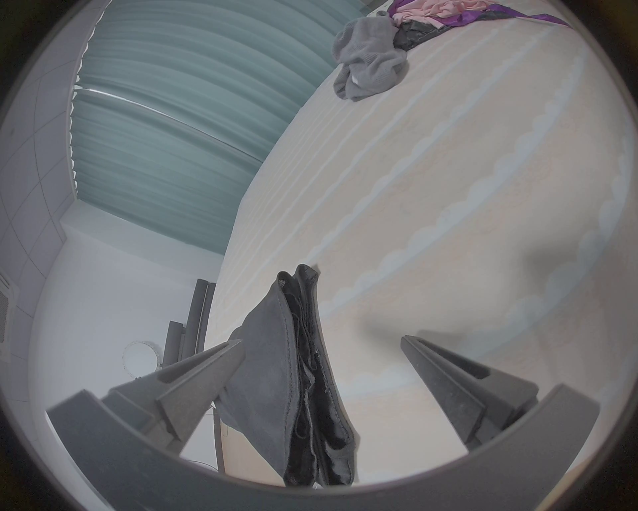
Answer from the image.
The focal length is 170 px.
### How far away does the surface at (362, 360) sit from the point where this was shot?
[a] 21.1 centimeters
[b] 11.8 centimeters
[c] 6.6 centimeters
[b]

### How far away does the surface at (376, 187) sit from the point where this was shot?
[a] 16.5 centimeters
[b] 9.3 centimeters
[a]

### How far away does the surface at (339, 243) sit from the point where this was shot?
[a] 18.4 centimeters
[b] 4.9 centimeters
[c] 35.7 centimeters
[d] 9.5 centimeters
[a]

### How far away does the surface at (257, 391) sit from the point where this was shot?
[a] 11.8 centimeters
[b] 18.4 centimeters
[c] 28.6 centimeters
[b]

